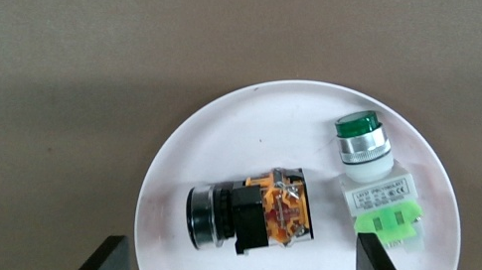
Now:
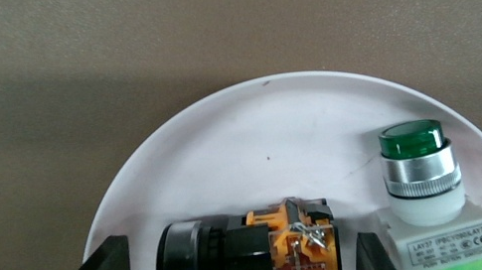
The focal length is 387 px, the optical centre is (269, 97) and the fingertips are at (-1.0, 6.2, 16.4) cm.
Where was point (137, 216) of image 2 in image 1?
[170, 184]
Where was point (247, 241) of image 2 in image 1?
[246, 196]
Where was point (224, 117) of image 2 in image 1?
[228, 113]
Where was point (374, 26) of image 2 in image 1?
[331, 45]
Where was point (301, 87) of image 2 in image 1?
[281, 91]
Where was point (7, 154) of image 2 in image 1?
[76, 143]
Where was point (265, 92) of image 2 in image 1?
[256, 95]
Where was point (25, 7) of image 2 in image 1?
[86, 39]
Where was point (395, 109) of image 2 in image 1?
[347, 104]
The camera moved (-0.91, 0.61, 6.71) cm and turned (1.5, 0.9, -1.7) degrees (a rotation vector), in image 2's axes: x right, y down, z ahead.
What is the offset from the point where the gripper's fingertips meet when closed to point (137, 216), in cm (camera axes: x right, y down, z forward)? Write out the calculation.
In image 1: (170, 184)
Lens distortion: small
With the camera's turn undone = (170, 184) rotated by (-1.5, -0.9, 1.7) degrees = (160, 192)
Parallax in y = 192 - 216 = -24 px
Pixels from centre = 192 - 97 = 95 px
Depth = (focal length · move down - pixels from centre · move ahead) / parallax = (387 · 0.61 - 95 · 6.71) / (-24) = (236.07 - 637.45) / (-24) = -401.38 / (-24) = 16.7 cm
Right of the camera = (x - centre x) · depth / focal length = (137 - 269) · 16.7 / 387 = -5.7 cm
Down from the camera = (y - centre y) · depth / focal length = (216 - 97) · 16.7 / 387 = 5.1 cm
From the fingertips = (right, down, depth) - fingertips = (-5.7, 5.1, 16.7) - (-1.0, 6.2, 16.4) = (-4.7, -1.1, 0.3) cm
Between the fingers? maybe
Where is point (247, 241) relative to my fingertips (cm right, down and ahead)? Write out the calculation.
In image 1: (246, 196)
Lens distortion: small
With the camera's turn undone = (246, 196) rotated by (-1.5, -0.9, 1.7) degrees = (237, 206)
Parallax in y = 206 - 241 = -35 px
Pixels from centre = 206 - 97 = 109 px
Depth = (focal length · move down - pixels from centre · move ahead) / parallax = (387 · 0.61 - 109 · 6.71) / (-35) = (236.07 - 731.39) / (-35) = -495.32 / (-35) = 14.2 cm
Right of the camera = (x - centre x) · depth / focal length = (247 - 269) · 14.2 / 387 = -0.8 cm
Down from the camera = (y - centre y) · depth / focal length = (241 - 97) · 14.2 / 387 = 5.3 cm
From the fingertips = (right, down, depth) - fingertips = (-0.8, 5.3, 14.2) - (-1.0, 6.2, 16.4) = (0.2, -0.9, -2.2) cm
Between the fingers? maybe
